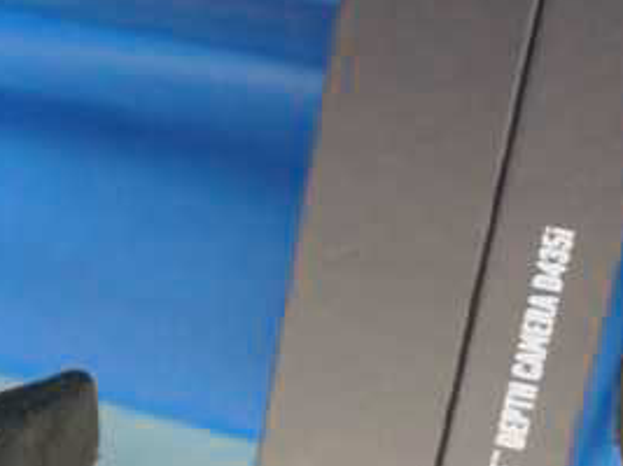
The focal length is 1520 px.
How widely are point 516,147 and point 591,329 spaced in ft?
0.103

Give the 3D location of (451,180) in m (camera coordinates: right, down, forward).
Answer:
(0.022, -0.008, 0.239)

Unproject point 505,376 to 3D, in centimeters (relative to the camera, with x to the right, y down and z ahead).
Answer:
(3.1, 2.3, 24.4)

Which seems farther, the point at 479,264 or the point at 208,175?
the point at 208,175

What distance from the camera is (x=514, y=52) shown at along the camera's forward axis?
0.234 meters

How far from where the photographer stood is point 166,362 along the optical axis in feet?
1.121

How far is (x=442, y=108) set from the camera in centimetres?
23.7

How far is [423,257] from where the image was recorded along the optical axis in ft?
0.796

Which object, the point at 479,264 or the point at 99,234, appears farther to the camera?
the point at 99,234

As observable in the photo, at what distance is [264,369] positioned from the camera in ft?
1.116

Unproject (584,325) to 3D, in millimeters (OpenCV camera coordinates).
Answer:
(43, 15, 240)

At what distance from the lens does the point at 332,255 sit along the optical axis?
24.5 centimetres

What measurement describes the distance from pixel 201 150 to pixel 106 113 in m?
0.022

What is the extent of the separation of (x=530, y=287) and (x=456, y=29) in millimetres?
42

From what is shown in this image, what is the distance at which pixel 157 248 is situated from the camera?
0.337 meters

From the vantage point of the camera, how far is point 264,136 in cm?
32.9

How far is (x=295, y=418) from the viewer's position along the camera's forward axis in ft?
0.828

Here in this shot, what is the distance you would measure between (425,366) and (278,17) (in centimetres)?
10.6

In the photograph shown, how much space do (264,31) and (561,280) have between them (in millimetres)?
110

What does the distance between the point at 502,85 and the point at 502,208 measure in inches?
0.76

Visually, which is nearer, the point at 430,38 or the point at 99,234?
the point at 430,38
